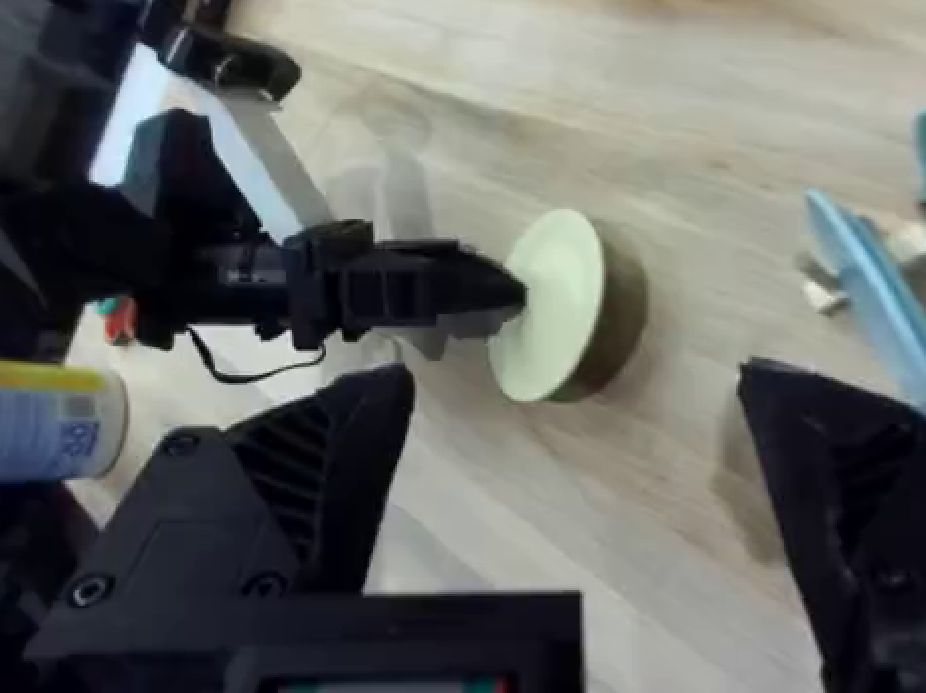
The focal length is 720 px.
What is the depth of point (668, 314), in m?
0.405
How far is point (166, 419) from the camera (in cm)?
66.4
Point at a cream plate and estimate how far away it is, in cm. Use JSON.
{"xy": [538, 346], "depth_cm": 42.0}
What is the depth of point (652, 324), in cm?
40.9
